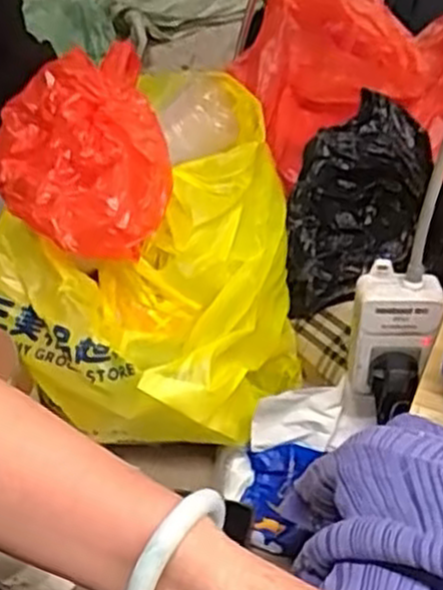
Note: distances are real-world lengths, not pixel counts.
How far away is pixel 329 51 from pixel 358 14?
0.140ft

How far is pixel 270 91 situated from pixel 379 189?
16.8 centimetres

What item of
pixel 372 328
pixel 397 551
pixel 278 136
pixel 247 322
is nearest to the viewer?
pixel 397 551

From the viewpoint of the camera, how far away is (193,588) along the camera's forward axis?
12.32 inches

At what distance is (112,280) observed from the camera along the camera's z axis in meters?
0.690

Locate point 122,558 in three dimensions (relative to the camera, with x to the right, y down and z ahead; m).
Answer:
(-0.043, 0.115, 0.327)

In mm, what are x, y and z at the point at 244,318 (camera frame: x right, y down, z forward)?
(19, 20, 651)

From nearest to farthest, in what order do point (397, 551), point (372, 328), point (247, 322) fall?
1. point (397, 551)
2. point (372, 328)
3. point (247, 322)

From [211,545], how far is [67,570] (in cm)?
7.1

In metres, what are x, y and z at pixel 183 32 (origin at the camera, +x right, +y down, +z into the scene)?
(-0.109, -0.741, 2.373)

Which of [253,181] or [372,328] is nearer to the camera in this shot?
[372,328]

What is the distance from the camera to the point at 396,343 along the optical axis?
0.560 meters

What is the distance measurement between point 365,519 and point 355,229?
38.2 cm

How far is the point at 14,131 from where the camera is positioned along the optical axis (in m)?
0.700

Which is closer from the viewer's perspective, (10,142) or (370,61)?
(10,142)

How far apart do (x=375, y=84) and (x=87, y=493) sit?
1.897ft

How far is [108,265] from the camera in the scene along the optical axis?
684 millimetres

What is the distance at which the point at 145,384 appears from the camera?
1.901ft

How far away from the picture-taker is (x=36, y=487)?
339 millimetres

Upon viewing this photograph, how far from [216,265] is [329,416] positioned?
6.25 inches

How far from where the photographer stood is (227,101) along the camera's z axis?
0.775 meters

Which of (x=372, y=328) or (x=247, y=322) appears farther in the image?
(x=247, y=322)

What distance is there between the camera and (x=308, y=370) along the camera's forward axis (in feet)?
2.304
